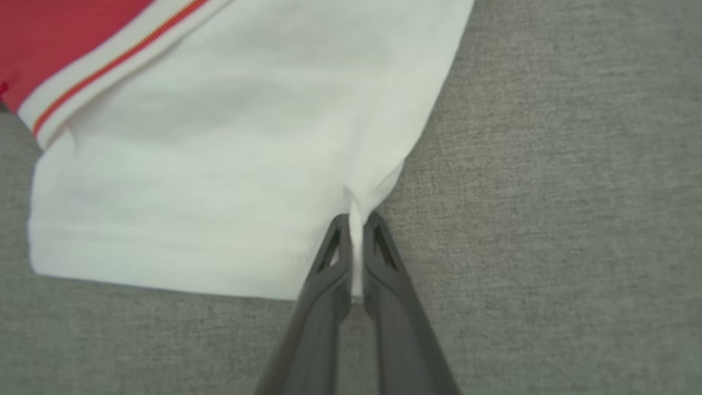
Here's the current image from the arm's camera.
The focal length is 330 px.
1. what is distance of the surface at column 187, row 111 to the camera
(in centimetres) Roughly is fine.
The surface at column 187, row 111 sits about 10 cm away.
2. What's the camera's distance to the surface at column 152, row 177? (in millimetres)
That's 100 mm.
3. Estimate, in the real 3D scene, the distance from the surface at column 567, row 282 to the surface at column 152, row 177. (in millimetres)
About 127 mm.
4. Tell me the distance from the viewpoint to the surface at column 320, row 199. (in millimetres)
99 mm.
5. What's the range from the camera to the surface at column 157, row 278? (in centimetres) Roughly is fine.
Estimated at 10 cm.
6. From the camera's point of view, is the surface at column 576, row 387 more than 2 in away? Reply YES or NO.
YES
